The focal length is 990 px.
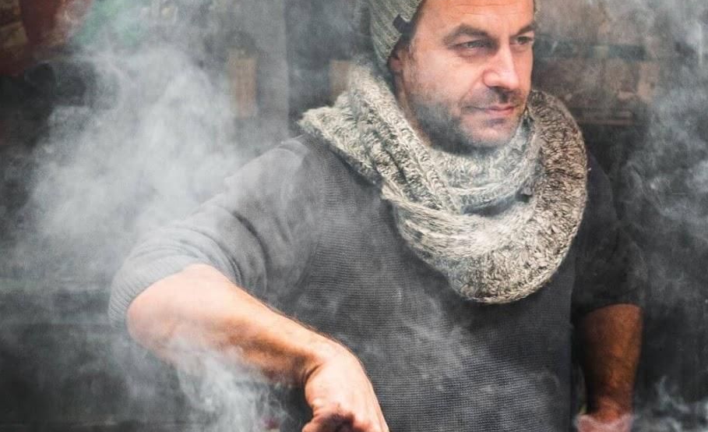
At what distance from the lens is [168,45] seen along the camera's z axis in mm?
3870

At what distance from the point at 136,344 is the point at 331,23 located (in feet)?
4.81

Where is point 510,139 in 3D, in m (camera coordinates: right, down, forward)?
(0.63, -0.31, 4.05)

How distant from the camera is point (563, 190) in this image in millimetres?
4085

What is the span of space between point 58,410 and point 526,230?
2.00 metres

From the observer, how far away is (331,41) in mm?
3930

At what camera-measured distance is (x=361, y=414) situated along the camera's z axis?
12.4ft

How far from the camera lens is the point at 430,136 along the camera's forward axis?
4.00m

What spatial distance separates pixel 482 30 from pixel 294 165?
2.99 ft

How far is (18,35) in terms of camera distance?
3717mm

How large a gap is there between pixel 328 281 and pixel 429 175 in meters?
0.58

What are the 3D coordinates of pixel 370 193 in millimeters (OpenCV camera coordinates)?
(65, -87, 3952)

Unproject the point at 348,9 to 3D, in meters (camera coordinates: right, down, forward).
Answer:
(-0.02, -0.80, 3.93)

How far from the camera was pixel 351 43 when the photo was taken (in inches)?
155

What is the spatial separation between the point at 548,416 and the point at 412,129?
130cm

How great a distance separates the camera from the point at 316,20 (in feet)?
12.9

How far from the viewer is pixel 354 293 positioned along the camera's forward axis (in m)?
3.91

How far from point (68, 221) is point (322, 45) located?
120 cm
